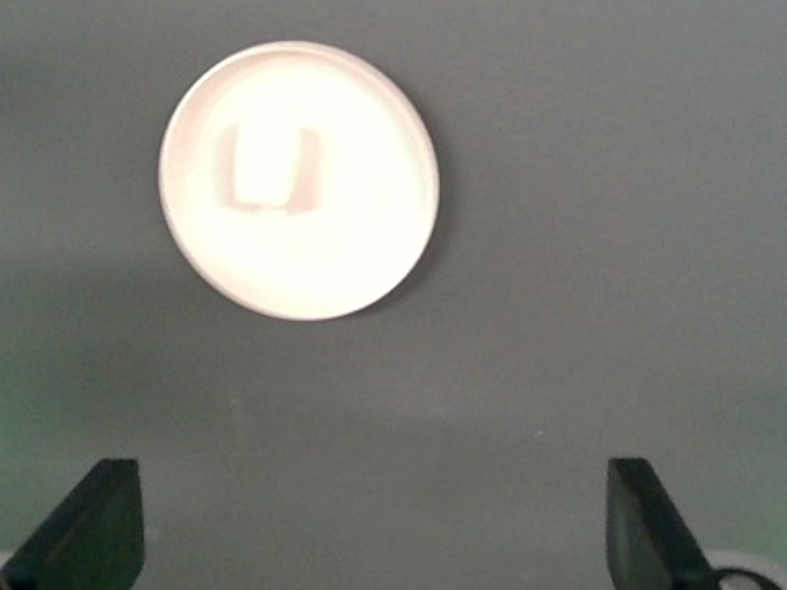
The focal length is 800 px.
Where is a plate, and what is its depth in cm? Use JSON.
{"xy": [366, 253], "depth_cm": 57.2}
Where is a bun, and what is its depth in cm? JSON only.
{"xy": [266, 165], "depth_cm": 53.2}
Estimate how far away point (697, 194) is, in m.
0.549
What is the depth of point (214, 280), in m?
0.587
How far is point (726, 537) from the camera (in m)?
0.614
